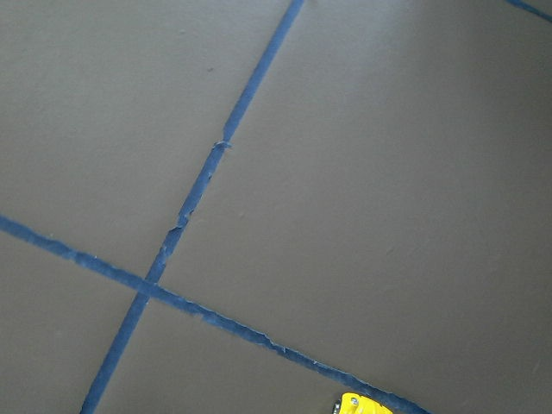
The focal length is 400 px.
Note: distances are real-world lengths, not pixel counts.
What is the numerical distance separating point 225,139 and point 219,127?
12 mm

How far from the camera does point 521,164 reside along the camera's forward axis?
36.1cm

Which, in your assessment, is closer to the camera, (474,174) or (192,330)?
(192,330)

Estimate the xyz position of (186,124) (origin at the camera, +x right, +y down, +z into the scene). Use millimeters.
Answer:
(-74, -70, 331)

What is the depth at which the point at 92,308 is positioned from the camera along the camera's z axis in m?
0.297

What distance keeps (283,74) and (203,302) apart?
20.3 cm

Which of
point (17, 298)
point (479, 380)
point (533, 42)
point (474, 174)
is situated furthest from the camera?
point (533, 42)

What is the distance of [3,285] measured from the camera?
292mm

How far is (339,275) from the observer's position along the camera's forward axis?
32.3 cm

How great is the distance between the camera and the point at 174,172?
322 millimetres

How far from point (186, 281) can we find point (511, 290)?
0.269 m

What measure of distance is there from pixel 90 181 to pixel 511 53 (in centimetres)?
39.6

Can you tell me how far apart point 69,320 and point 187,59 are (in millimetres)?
227

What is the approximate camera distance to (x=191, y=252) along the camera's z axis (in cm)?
31.3

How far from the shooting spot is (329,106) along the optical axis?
0.350 meters

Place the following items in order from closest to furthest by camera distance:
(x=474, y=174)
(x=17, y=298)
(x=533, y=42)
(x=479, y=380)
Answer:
(x=17, y=298) < (x=479, y=380) < (x=474, y=174) < (x=533, y=42)

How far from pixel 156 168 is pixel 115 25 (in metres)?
0.132

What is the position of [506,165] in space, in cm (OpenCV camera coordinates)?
(20.6, -4.0, 35.9)

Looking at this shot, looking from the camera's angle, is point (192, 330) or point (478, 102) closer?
point (192, 330)

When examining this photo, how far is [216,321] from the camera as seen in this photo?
305 millimetres

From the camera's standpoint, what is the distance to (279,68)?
351mm

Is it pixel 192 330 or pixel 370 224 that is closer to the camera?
pixel 192 330

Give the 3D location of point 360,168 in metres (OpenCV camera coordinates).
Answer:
(0.071, -0.035, 0.342)
